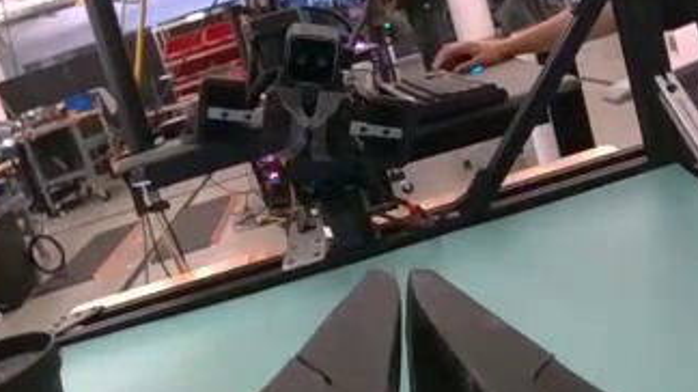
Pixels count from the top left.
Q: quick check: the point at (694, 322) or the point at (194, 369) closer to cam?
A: point at (694, 322)
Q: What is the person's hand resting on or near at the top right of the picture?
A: It is at a computer mouse with a glowing blue light.
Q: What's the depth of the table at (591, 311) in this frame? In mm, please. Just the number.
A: 529
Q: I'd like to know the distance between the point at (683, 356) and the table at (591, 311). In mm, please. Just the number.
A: 92
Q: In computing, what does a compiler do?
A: It translates source code into a lower-level form, such as machine code, that a computer can run.
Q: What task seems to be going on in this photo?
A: No clear task is under way; the gripper is just poised over a mostly empty pale green surface.
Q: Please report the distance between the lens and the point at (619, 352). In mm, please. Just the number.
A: 466
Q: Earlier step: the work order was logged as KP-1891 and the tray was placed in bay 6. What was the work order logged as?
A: KP-1891
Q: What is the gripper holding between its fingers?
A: Nothing visible
